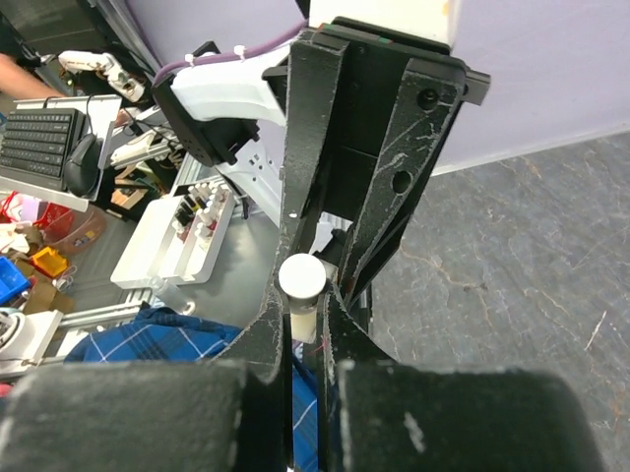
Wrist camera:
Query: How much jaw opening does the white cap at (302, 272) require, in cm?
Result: 1.6 cm
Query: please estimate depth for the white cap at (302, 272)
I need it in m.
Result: 0.129 m
